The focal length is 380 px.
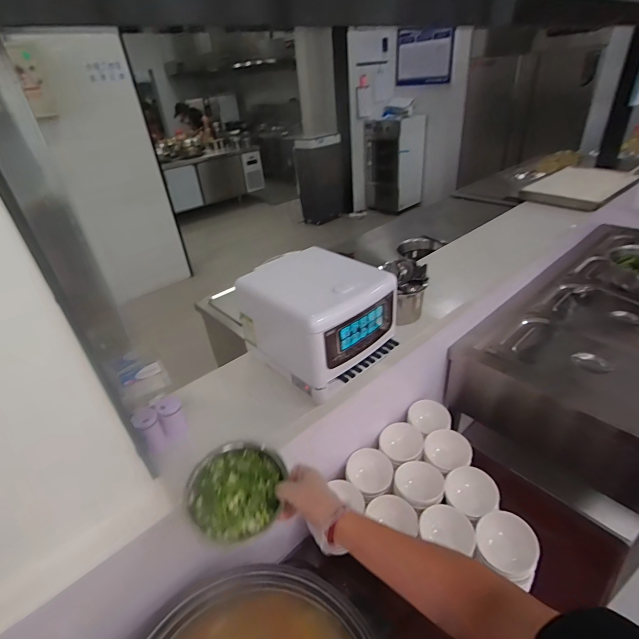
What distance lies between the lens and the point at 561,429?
1039 mm

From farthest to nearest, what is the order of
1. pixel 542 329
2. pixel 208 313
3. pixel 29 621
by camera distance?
1. pixel 208 313
2. pixel 542 329
3. pixel 29 621

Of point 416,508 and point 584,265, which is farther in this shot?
point 584,265

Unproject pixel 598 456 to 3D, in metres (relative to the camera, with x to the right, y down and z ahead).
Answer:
(0.736, 0.361, 0.992)

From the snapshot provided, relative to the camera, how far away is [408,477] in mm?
948

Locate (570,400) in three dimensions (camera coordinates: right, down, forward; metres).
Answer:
(0.672, 0.216, 1.008)

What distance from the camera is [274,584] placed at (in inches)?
27.75

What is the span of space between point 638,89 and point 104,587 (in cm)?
282.0

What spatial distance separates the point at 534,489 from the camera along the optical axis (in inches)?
42.47

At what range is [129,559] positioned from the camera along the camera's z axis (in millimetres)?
869

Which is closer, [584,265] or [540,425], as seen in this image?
[540,425]

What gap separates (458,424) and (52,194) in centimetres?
125.2

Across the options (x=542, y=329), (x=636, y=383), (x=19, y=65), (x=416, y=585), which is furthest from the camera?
(x=19, y=65)

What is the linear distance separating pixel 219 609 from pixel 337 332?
1.823 ft

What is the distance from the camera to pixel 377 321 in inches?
31.18

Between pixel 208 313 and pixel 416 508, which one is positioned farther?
pixel 208 313

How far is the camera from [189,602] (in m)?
0.697

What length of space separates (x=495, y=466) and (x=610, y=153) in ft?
6.216

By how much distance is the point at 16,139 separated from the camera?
513 millimetres

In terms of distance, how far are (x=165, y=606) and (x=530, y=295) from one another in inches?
60.70

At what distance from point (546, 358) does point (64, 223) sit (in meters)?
1.237

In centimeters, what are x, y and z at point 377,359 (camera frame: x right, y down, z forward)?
(12.8, 8.6, 82.0)

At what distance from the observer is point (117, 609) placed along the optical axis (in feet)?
2.704
